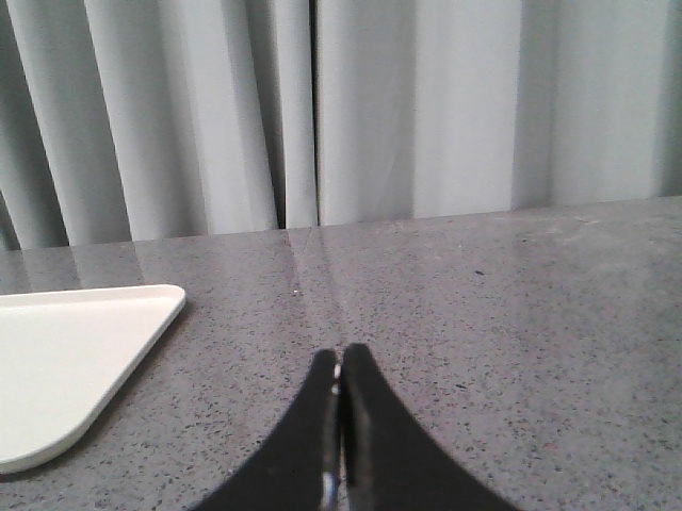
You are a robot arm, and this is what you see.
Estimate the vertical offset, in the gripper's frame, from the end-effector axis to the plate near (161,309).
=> 136 millimeters down
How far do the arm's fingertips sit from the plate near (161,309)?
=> 358 millimeters
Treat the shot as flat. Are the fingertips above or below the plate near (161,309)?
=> below
